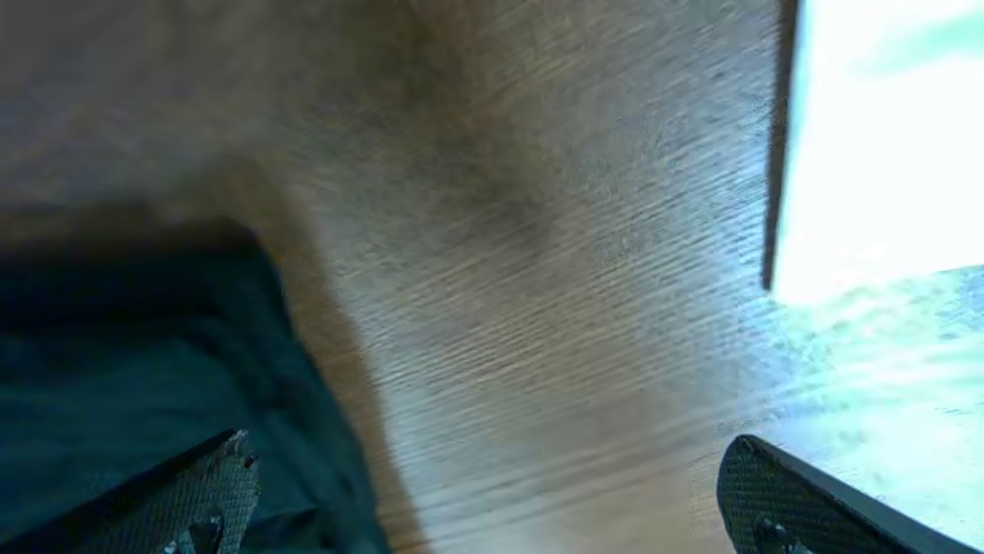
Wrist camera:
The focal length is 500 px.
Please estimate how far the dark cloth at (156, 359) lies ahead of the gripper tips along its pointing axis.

0.046m

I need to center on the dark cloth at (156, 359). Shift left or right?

Left

